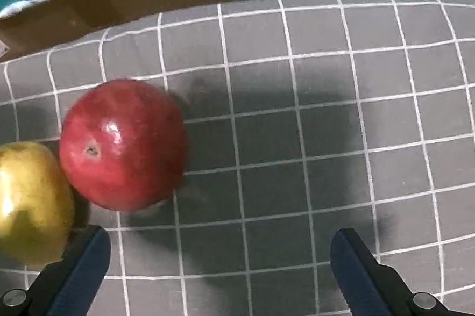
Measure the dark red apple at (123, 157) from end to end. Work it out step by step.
Real span ≈ 6.7 cm
Endpoints: (123, 79), (123, 210)
Span in the image = 210 − 79 = 131 px
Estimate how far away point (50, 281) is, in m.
0.077
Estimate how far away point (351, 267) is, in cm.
9.3
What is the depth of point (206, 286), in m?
0.190
